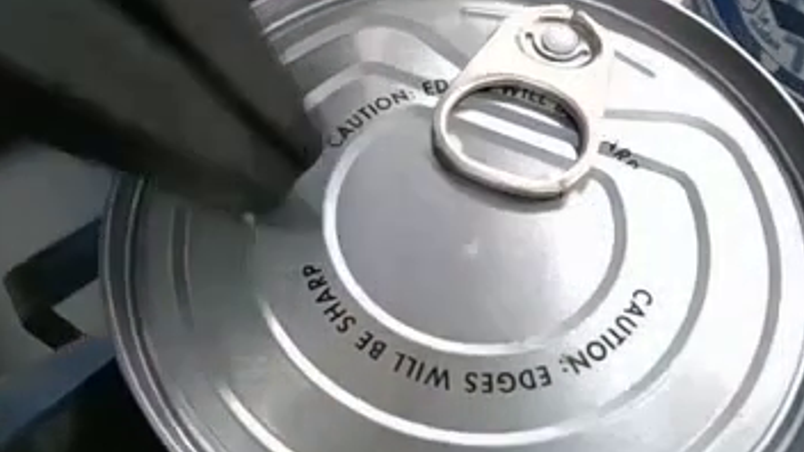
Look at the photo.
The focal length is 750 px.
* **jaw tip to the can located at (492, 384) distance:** 3.2 centimeters.
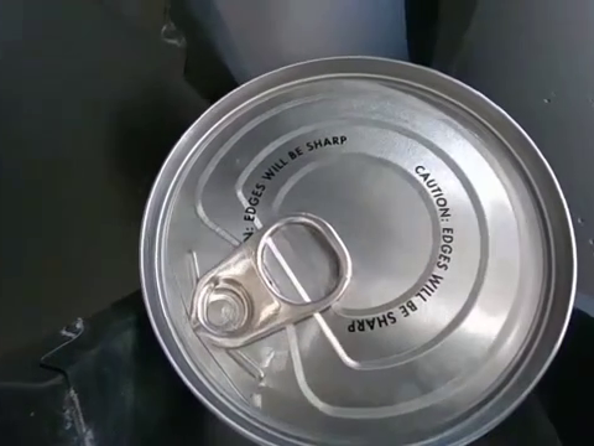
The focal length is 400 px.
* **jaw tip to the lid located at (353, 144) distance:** 4.0 centimeters.
